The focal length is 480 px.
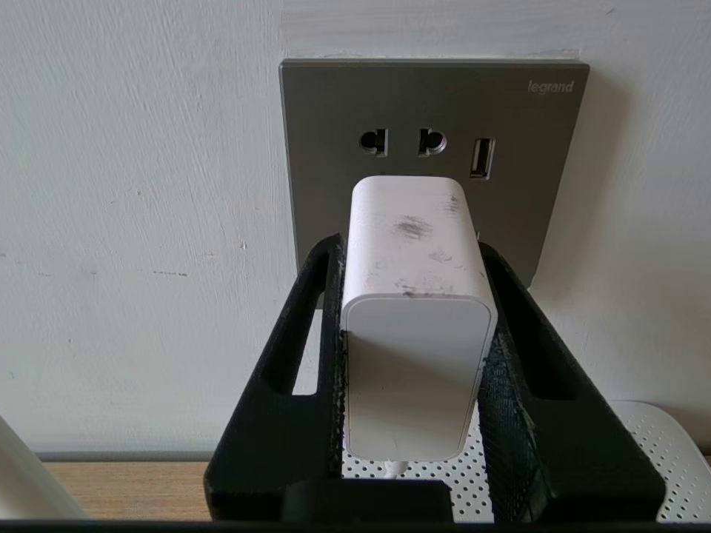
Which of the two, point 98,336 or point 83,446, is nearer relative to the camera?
point 98,336

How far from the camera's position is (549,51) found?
5.24 inches

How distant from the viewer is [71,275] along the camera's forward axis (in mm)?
180

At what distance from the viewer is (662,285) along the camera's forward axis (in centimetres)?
18.0

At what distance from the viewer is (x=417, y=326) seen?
92 mm

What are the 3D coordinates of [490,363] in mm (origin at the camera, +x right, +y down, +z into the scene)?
(26, 19, 93)

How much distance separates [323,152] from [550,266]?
94 mm

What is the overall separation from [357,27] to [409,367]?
0.300 ft

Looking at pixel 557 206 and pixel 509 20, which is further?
pixel 557 206

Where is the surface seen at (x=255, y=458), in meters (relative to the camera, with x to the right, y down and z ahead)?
(-0.014, 0.027, 0.067)

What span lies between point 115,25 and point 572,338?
19.1cm

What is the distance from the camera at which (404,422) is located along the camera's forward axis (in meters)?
0.108

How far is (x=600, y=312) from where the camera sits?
0.613ft

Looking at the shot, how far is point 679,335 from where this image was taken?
7.64 inches

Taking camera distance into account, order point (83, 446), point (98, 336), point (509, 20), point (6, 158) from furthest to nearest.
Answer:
1. point (83, 446)
2. point (98, 336)
3. point (6, 158)
4. point (509, 20)

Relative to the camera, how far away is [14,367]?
20.9 cm

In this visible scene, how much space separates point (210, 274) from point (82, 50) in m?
0.081

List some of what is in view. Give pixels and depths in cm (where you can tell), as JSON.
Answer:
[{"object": "wall socket", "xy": [432, 111], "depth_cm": 13.7}, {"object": "router", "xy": [659, 459]}, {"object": "adapter", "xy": [416, 296], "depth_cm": 8.8}]
